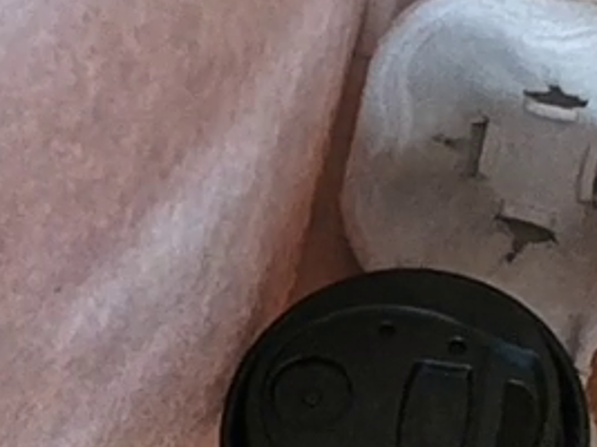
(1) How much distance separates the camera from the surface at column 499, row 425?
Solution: 16.4 cm
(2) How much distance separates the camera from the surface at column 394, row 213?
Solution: 23.6 cm
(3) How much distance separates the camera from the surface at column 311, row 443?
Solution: 16.8 cm
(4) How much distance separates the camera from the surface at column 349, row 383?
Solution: 17.3 cm
